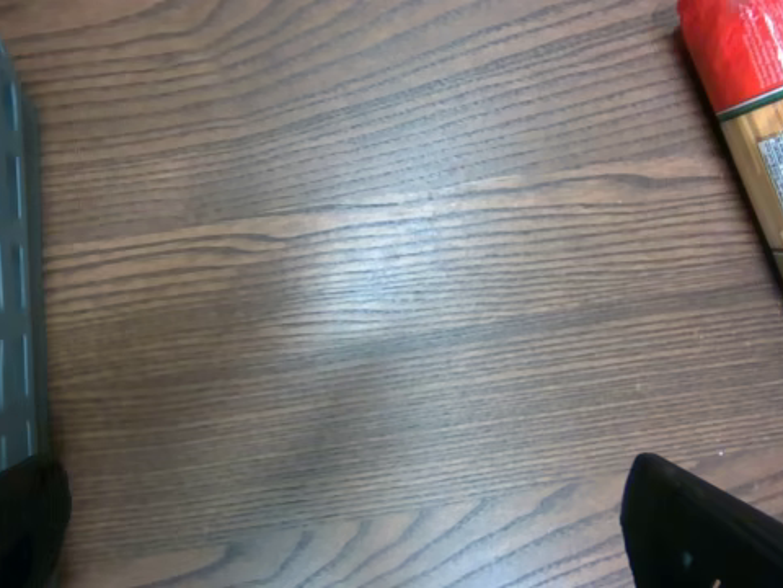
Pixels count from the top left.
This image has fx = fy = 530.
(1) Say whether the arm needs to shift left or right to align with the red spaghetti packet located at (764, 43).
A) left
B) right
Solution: B)
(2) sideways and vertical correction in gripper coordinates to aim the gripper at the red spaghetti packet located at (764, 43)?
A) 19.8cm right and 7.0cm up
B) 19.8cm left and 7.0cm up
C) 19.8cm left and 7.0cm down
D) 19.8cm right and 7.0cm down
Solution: A)
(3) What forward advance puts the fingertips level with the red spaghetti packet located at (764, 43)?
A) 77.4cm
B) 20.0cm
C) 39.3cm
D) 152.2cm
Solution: B)
